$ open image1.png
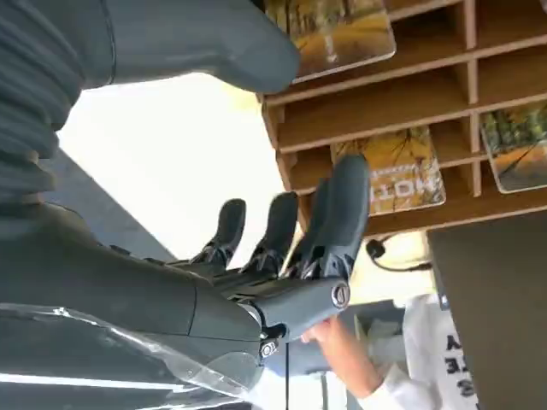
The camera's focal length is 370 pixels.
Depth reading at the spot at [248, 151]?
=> Looking through the camera, the spot at [248, 151] is about 344 mm away.
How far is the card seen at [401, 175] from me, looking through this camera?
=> The card seen at [401, 175] has a depth from the camera of 180 mm.
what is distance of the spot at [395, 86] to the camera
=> The spot at [395, 86] is at a depth of 189 mm.
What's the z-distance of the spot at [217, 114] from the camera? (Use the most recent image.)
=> The spot at [217, 114] sits 313 mm from the camera.
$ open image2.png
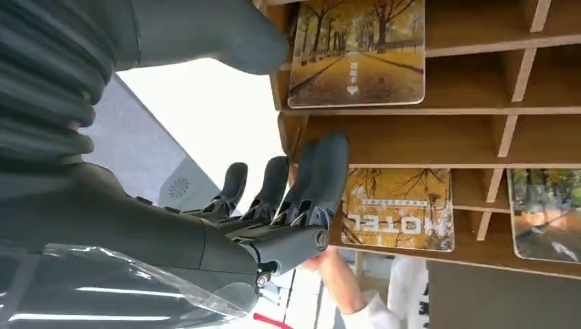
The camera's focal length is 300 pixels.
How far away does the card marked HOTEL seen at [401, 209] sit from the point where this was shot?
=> Relative to the camera, the card marked HOTEL seen at [401, 209] sits at a depth of 145 mm.
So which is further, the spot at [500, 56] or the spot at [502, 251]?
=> Looking at the spot at [500, 56] and the spot at [502, 251], the one further back is the spot at [502, 251].
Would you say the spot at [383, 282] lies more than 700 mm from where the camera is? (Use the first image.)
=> No.
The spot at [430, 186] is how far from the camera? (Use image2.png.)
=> The photo places the spot at [430, 186] at a depth of 144 mm.
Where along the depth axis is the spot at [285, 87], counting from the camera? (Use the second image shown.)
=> Along the camera's viewing axis, the spot at [285, 87] is 135 mm out.
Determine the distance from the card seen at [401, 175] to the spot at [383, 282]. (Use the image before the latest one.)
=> The direct distance between the card seen at [401, 175] and the spot at [383, 282] works out to 404 mm.
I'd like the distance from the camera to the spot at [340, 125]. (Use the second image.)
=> The z-distance from the camera to the spot at [340, 125] is 156 mm.
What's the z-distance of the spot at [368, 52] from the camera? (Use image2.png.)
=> The camera sees the spot at [368, 52] at a depth of 114 mm.
